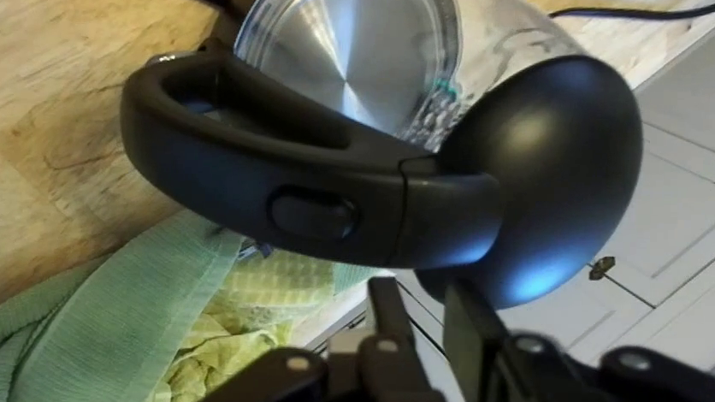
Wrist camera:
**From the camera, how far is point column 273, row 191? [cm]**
~21.3 cm

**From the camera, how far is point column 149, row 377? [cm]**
~35.5 cm

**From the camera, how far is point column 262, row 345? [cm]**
~45.0 cm

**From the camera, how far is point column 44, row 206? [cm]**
~36.2 cm

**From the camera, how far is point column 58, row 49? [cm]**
~32.9 cm

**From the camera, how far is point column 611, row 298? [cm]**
~149.3 cm

